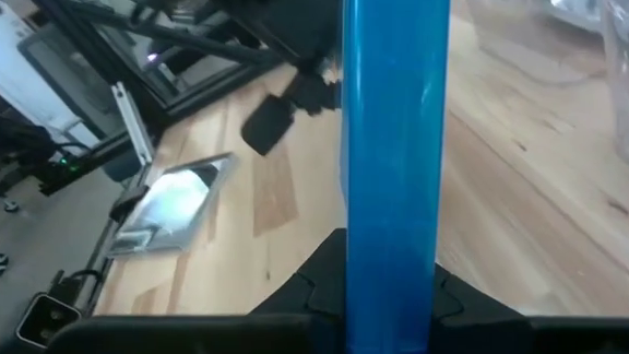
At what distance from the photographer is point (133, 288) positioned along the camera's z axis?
357mm

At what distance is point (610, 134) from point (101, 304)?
46.2cm

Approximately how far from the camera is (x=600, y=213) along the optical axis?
7.72 inches

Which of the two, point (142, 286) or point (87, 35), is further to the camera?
point (87, 35)

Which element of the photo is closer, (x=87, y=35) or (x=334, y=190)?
(x=334, y=190)

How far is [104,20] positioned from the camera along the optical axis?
1.883 ft

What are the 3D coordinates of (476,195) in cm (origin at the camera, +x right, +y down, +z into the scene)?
(11.4, 1.3, 24.6)

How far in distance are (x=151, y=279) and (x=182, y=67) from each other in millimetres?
723

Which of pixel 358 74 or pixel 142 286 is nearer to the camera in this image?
pixel 358 74

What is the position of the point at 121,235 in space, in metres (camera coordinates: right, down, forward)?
(-0.236, 0.072, 0.443)

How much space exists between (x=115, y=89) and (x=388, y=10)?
680 mm

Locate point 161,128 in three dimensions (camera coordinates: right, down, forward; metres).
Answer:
(-0.286, -0.091, 0.677)

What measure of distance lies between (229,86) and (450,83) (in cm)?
43.3

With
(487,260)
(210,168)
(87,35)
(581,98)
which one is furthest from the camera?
(87,35)

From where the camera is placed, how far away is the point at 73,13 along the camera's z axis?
0.559m

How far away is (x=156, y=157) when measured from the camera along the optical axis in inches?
23.39

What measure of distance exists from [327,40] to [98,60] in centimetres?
54.8

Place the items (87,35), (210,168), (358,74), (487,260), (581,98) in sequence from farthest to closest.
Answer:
(87,35) → (210,168) → (581,98) → (487,260) → (358,74)

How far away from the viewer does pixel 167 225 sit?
41.3 cm

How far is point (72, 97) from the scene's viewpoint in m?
1.852

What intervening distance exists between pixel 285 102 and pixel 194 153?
0.326m

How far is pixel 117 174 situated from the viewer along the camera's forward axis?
2.162 ft

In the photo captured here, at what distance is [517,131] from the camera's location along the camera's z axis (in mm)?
271
